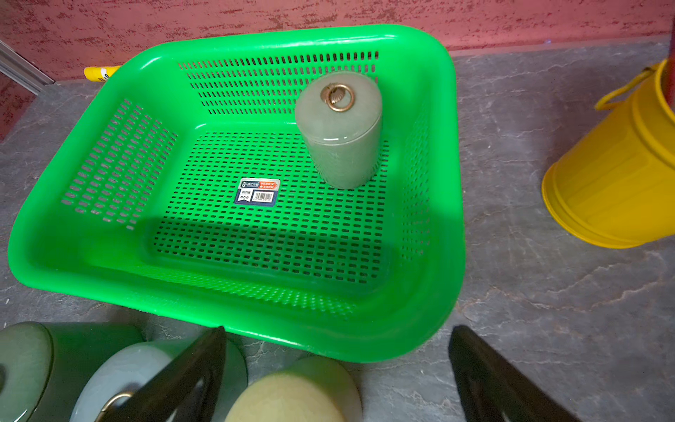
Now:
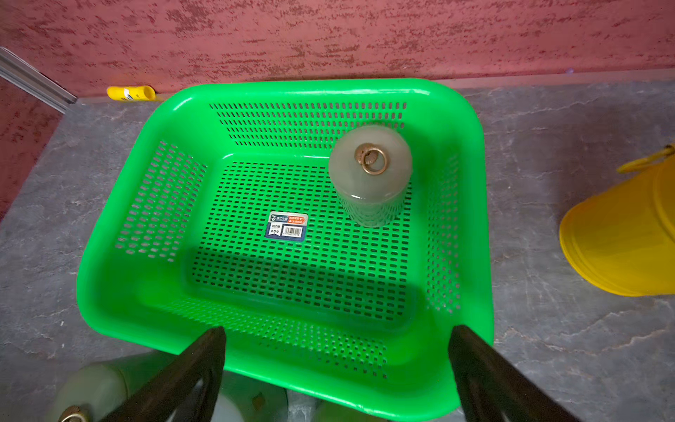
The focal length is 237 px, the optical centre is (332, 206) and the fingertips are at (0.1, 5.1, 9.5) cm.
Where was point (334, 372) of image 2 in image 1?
[296, 318]
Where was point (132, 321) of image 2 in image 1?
[67, 271]
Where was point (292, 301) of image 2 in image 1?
[258, 267]
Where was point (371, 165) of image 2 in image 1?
[337, 103]
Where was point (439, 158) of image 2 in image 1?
[413, 109]
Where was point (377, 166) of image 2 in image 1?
[343, 104]
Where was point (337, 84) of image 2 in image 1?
[308, 35]
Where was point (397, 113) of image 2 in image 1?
[369, 65]
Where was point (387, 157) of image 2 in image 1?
[353, 93]
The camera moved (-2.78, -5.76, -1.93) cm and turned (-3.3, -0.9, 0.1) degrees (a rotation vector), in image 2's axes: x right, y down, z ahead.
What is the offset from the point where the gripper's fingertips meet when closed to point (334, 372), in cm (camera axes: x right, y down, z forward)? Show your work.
Match in image 1: (296, 318)
Lens distortion: small
With the camera's turn undone = (296, 318) rotated by (3.3, 0.9, -0.1) degrees = (301, 302)
Parallax in y = 302 - 372 = -70 px
Pixels from centre = 302 - 206 = 96 px
Depth = (focal length × move down - pixels from centre × move ahead) / parallax = (237 × (-5.76) - 96 × (-1.93)) / (-70) = (-1365.12 - (-185.28)) / (-70) = -1179.84 / (-70) = 16.9 cm
Right of the camera ≈ 0.1 cm
Down from the camera ≈ 11.0 cm
Offset = (right, down, depth) - fingertips = (0.1, 11.0, 16.9) - (0.1, 5.1, 9.5) = (0.0, 5.9, 7.4) cm
Between the fingers? no
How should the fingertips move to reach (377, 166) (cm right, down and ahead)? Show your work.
Match in image 1: (343, 104)
Lens distortion: small
With the camera's turn undone = (343, 104) rotated by (3.3, 0.9, -0.1) degrees = (347, 87)
Parallax in y = 87 - 166 = -79 px
Pixels from centre = 87 - 206 = -119 px
Depth = (focal length × move down - pixels from centre × move ahead) / parallax = (237 × (-5.76) - (-119) × (-1.93)) / (-79) = (-1365.12 - 229.67) / (-79) = -1594.79 / (-79) = 20.2 cm
Right of the camera ≈ 3.8 cm
Down from the camera ≈ -3.2 cm
Offset = (right, down, depth) - fingertips = (3.8, -3.2, 20.2) - (0.1, 5.1, 9.5) = (3.7, -8.3, 10.7) cm
Between the fingers? no
